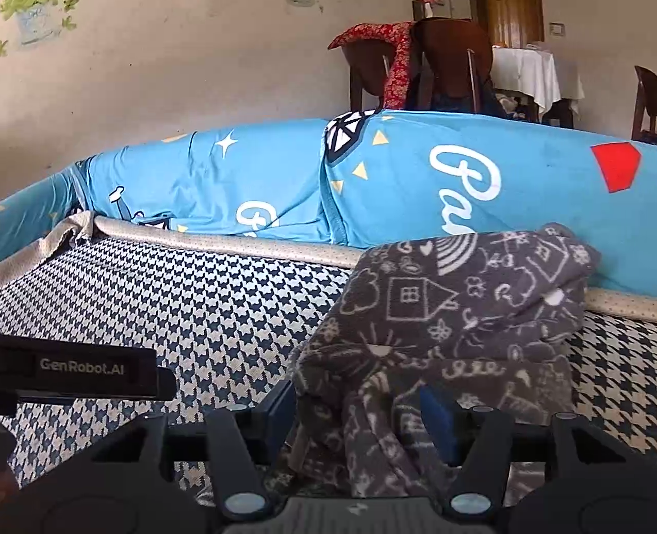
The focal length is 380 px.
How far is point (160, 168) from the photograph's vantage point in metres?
0.65

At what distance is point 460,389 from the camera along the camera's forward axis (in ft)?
0.68

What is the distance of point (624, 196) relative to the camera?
0.31 m

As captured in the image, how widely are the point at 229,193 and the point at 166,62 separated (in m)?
1.09

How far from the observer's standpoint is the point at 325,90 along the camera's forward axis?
179.9 cm

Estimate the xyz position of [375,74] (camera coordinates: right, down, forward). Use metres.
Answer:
(0.201, -0.894, 1.607)

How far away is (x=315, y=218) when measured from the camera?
0.50m

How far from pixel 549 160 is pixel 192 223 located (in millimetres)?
528

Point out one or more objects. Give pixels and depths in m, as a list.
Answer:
- crumpled grey garment (457,313): 0.250 m
- houndstooth sofa seat (174,303): 0.452 m
- white-clothed table (535,71): 1.433 m

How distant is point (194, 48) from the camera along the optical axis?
4.302ft

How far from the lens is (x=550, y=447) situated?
0.222ft

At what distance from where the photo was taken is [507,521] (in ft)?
0.15

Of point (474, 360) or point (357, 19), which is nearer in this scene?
point (474, 360)

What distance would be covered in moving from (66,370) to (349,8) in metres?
2.22

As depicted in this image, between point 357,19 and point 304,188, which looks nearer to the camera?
point 304,188

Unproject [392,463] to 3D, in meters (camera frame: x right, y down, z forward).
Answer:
(0.032, 0.101, 0.178)

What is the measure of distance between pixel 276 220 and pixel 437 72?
3.938 feet

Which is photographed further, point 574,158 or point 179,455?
point 574,158
